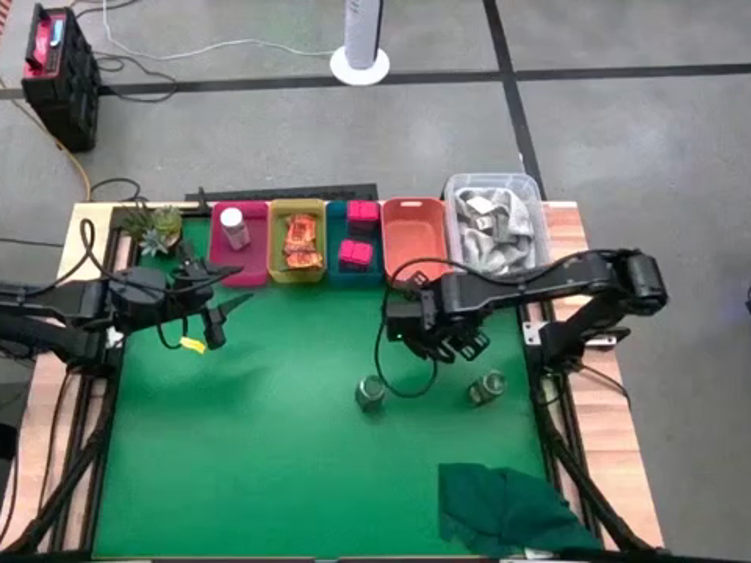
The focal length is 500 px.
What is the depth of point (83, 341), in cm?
89.8
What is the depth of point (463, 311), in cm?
70.4
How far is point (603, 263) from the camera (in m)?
0.656
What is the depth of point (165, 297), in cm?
77.0
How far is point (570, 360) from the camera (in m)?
0.903
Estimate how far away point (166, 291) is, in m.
0.773
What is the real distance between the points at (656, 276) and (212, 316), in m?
0.639
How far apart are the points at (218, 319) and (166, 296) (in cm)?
8.8
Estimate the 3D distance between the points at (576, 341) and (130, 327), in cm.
74.2
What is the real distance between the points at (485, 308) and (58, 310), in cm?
61.4
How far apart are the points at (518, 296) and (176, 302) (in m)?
0.504
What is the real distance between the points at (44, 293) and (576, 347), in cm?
87.7
